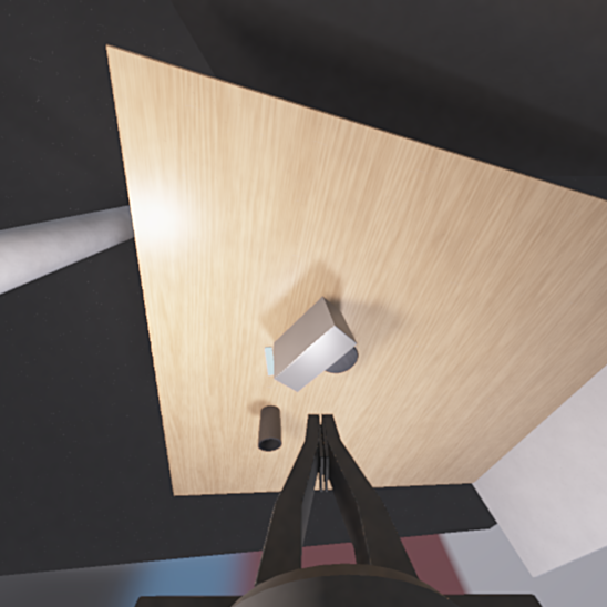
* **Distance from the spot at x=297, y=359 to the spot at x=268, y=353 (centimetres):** 12.8
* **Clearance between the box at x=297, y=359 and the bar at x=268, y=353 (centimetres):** 1.0
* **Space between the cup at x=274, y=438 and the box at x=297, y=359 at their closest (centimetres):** 16.6
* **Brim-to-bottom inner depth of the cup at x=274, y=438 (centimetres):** 7.5
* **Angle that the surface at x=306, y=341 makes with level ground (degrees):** 89
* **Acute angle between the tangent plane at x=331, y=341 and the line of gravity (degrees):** 90
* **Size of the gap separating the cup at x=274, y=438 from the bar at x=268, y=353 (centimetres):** 10.7
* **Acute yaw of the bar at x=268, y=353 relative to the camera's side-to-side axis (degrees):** 89
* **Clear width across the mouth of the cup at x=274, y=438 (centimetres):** 4.7
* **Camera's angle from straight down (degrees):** 29
